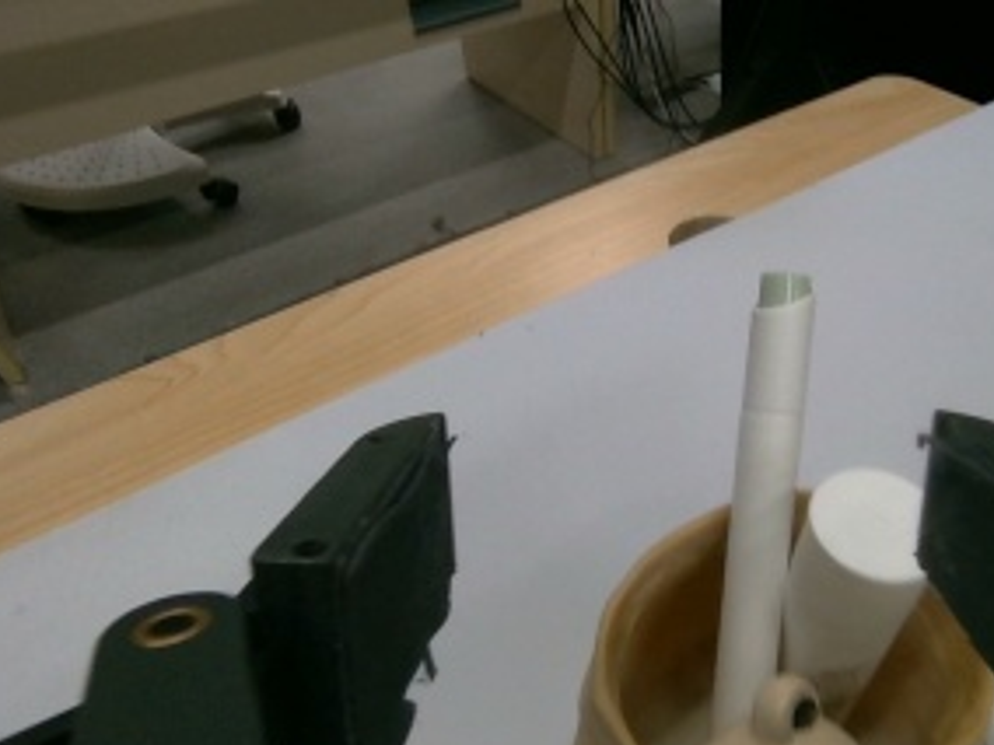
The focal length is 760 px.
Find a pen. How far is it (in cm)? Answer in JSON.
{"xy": [768, 508], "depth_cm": 15.0}
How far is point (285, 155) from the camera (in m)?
1.728
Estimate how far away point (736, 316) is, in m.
0.328
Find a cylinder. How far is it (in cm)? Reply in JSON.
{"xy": [852, 578], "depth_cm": 13.0}
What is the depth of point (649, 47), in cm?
163.2
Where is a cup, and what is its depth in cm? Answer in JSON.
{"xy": [778, 697], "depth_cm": 10.3}
